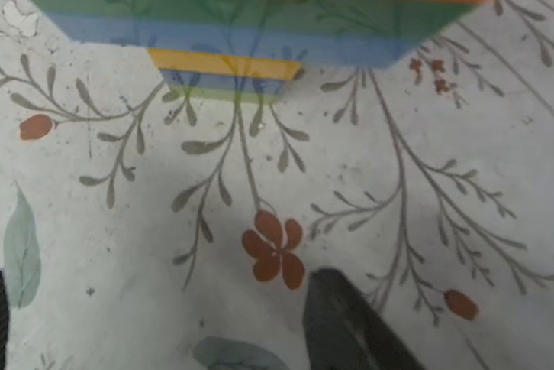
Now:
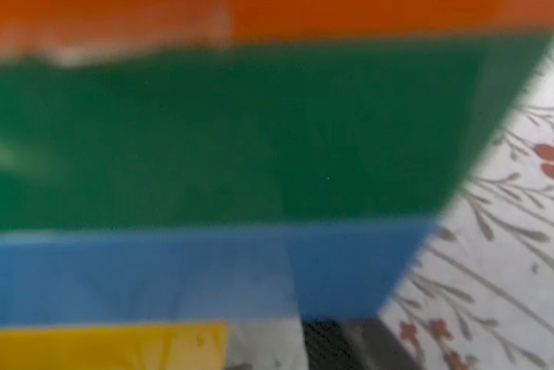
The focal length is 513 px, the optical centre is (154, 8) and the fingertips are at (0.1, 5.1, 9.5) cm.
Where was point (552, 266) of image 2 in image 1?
[538, 37]
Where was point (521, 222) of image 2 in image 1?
[529, 5]
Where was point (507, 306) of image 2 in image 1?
[492, 58]
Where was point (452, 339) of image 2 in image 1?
[444, 72]
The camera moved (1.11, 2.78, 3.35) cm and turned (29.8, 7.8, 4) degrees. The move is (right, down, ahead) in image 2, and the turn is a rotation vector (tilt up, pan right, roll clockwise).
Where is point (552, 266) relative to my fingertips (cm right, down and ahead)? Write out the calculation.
Match in image 1: (538, 37)
Lens distortion: small
With the camera's turn undone = (538, 37) rotated by (-29.8, -7.8, -4) degrees = (499, 294)
Disparity in x = 499 − 552 = -53 px
Pixels from centre = 499 − 154 = 345 px
Depth = (focal length × move right − pixels from centre × move ahead) / disparity = (513 × 1.11 − 345 × 3.35) / (-53) = (569.43 − 1155.75) / (-53) = -586.32 / (-53) = 11.1 cm
Right of the camera ≈ 8.6 cm
Down from the camera ≈ 5.3 cm
From the fingertips = (right, down, depth) − fingertips = (8.6, 5.3, 11.1) − (0.1, 5.1, 9.5) = (8.5, 0.2, 1.6) cm
Between the fingers? no
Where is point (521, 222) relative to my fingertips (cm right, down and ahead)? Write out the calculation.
Match in image 1: (529, 5)
Lens distortion: small
With the camera's turn undone = (529, 5) rotated by (-29.8, -7.8, -4) degrees = (477, 257)
Disparity in x = 477 − 521 = -44 px
Pixels from centre = 477 − 154 = 323 px
Depth = (focal length × move right − pixels from centre × move ahead) / disparity = (513 × 1.11 − 323 × 3.35) / (-44) = (569.43 − 1082.05) / (-44) = -512.62 / (-44) = 11.7 cm
Right of the camera ≈ 8.4 cm
Down from the camera ≈ 4.5 cm
From the fingertips = (right, down, depth) − fingertips = (8.4, 4.5, 11.7) − (0.1, 5.1, 9.5) = (8.3, -0.6, 2.2) cm
Between the fingers? no
